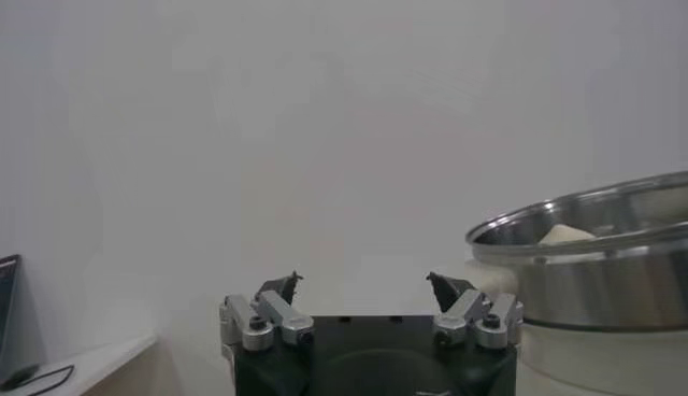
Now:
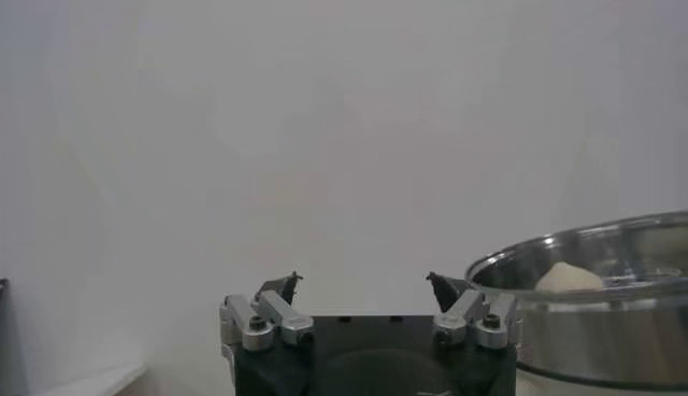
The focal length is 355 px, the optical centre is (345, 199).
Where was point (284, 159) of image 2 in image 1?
[286, 132]
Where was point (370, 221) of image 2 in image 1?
[372, 192]
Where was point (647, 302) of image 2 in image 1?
[640, 250]
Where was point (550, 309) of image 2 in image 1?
[547, 261]
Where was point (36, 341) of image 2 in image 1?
[50, 313]
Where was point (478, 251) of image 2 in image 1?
[479, 221]
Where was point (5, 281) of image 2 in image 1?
[18, 257]
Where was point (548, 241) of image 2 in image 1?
[549, 206]
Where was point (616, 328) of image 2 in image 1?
[610, 276]
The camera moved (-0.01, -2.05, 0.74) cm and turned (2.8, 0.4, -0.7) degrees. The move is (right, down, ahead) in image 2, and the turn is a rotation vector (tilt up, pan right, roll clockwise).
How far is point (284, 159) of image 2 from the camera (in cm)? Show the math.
Match in image 1: (286, 132)
Lens distortion: small
Corrected for the turn = (286, 132) rotated by (-2.8, -0.4, 0.7) degrees = (285, 149)
Disparity in y = 149 - 159 = -10 px
Pixels from centre = 149 - 199 = -50 px
Depth = (focal length * move down - pixels from centre * move ahead) / disparity = (355 * (-2.05) - (-50) * 0.74) / (-10) = (-727.75 - (-37)) / (-10) = -690.75 / (-10) = 69.1 cm
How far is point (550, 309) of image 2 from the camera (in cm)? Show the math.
Match in image 1: (547, 261)
Lens distortion: small
Corrected for the turn = (547, 261) rotated by (-2.8, -0.4, 0.7) degrees = (545, 281)
Disparity in y = 281 - 309 = -28 px
Pixels from centre = 281 - 199 = 82 px
Depth = (focal length * move down - pixels from centre * move ahead) / disparity = (355 * (-2.05) - 82 * 0.74) / (-28) = (-727.75 - 60.68) / (-28) = -788.43 / (-28) = 28.2 cm
